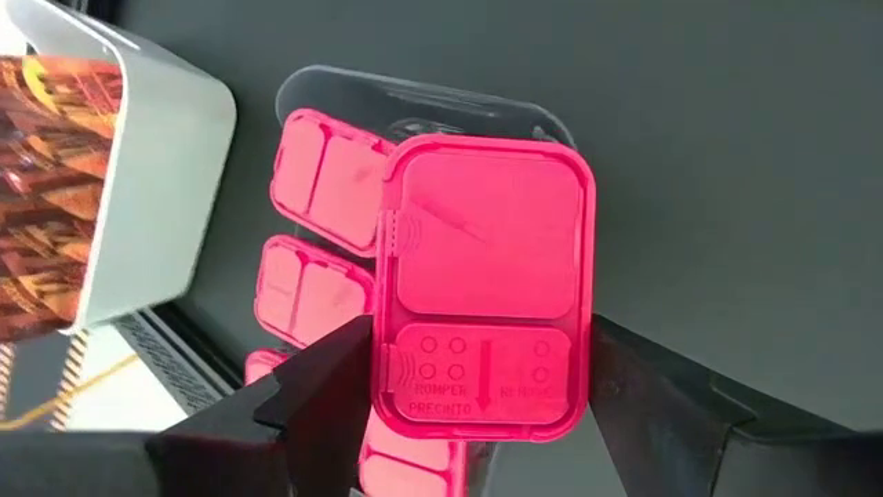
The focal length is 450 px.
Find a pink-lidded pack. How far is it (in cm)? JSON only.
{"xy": [486, 232], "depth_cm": 9.3}
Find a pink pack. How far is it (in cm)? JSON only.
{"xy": [313, 287], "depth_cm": 19.2}
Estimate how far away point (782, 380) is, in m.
0.20
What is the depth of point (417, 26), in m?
0.25
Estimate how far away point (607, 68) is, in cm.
21.2
